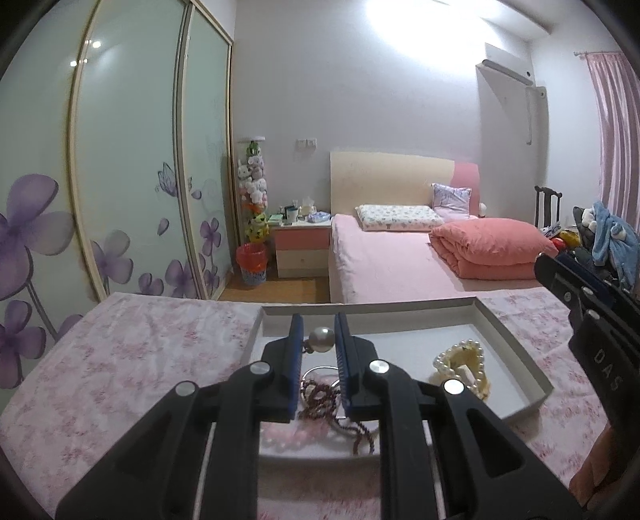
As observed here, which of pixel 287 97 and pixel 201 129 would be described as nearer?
pixel 201 129

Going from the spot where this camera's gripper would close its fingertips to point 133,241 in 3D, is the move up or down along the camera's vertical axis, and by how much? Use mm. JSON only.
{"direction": "up", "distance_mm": 121}

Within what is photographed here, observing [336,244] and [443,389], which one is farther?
[336,244]

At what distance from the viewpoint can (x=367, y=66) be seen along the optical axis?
1.672 meters

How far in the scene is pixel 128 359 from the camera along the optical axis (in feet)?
0.805

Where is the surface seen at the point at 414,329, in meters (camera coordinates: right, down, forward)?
(0.134, 0.095, 0.319)

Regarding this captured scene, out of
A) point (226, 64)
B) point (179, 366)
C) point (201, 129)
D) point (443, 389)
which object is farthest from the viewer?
point (226, 64)

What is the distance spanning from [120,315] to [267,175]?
193.7cm

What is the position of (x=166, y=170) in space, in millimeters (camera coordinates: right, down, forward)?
(-844, -500, 1105)

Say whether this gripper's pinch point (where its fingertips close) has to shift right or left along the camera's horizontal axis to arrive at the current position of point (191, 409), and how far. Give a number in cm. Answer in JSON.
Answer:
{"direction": "left", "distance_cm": 3.8}

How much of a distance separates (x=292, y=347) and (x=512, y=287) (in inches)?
52.93

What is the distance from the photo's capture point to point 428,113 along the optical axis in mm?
1822

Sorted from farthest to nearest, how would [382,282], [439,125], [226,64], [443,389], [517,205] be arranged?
[517,205], [439,125], [226,64], [382,282], [443,389]

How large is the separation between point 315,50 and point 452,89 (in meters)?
1.351

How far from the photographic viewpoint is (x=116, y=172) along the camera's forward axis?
0.713 metres

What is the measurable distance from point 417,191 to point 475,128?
1005 millimetres

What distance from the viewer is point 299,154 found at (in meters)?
2.003

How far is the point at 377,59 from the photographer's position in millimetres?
1636

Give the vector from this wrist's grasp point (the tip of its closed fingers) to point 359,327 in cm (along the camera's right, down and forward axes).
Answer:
(5.4, 5.6, 19.2)

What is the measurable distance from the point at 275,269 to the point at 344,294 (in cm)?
118.3

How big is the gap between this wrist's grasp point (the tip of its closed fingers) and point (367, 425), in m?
0.140

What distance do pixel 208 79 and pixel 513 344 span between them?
212.8 centimetres

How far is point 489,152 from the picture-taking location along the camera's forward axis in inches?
75.29

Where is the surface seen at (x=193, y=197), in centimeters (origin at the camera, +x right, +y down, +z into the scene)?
(-80.8, -41.0, 139.2)

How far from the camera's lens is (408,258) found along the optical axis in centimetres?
131.1

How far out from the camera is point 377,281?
109.4 cm

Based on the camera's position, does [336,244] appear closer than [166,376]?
No
